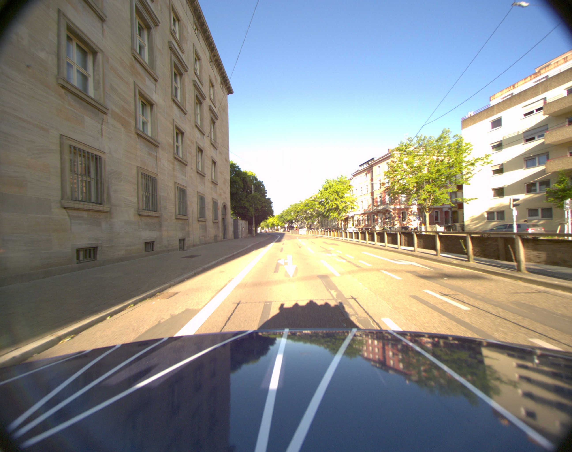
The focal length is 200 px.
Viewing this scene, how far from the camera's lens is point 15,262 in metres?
5.50

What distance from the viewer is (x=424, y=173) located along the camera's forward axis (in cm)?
2486

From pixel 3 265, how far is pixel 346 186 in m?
49.5

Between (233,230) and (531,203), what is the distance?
3454 centimetres

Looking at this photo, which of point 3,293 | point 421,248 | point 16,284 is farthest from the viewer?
point 421,248

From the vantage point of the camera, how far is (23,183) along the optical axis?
5699 millimetres

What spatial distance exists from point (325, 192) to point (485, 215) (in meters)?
29.5

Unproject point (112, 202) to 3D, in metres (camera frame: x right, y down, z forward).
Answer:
(-7.49, -1.09, 8.62)

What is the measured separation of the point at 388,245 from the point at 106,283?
48.7 ft

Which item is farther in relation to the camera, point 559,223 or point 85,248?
point 559,223

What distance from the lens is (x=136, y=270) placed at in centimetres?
790

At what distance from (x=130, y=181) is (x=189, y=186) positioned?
5.80 meters

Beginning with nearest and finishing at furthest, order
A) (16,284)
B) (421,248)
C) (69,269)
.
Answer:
(16,284) → (69,269) → (421,248)

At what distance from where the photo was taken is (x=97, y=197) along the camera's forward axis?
788 centimetres

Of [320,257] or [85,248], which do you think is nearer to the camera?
[85,248]

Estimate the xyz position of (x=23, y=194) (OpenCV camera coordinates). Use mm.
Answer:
(-7487, -958, 5711)

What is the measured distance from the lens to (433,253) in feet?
31.7

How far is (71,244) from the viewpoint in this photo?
6.94m

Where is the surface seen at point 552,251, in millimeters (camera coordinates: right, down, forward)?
(6128, 527, 4629)

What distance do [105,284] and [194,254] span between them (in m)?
6.90

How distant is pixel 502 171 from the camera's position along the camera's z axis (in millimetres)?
26707

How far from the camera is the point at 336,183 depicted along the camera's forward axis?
5211 cm

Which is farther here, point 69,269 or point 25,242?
point 69,269
